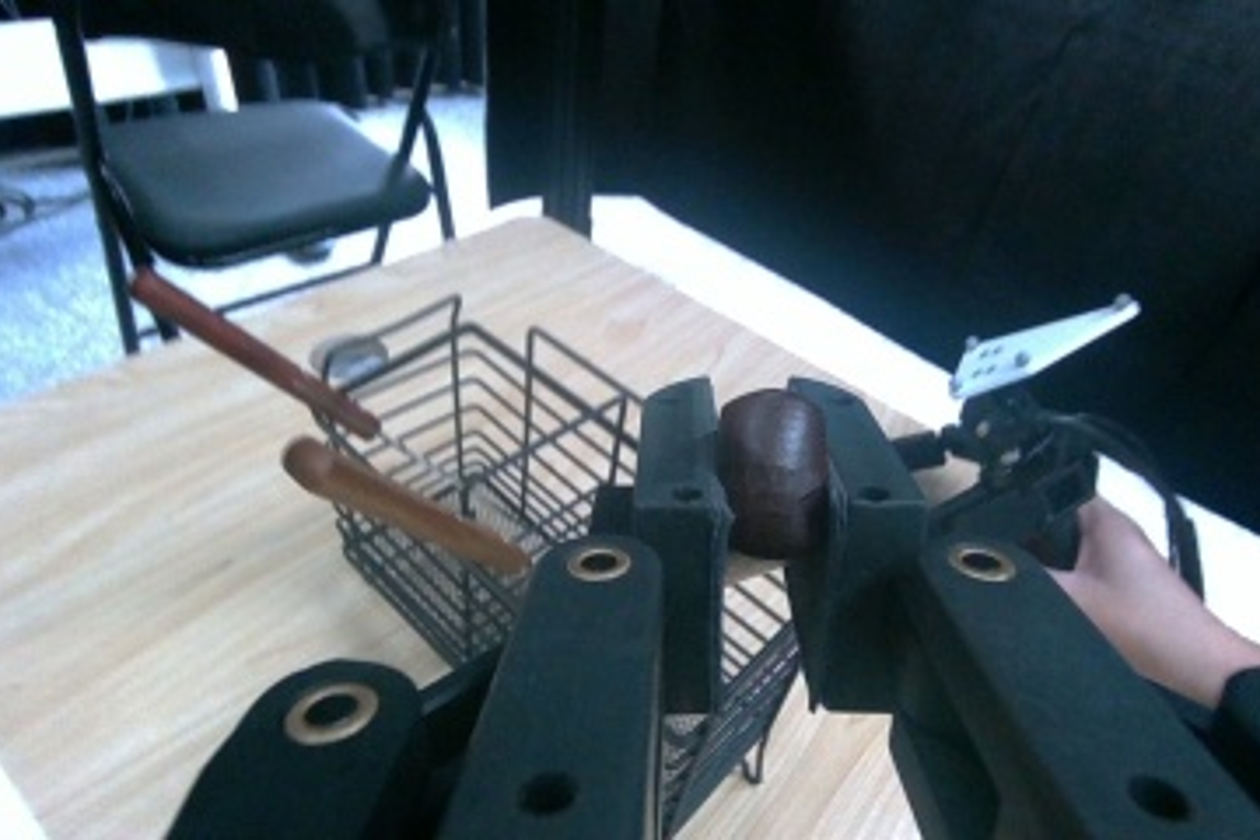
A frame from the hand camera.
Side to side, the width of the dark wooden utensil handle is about 1.2 cm.
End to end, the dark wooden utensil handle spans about 2.0 cm.
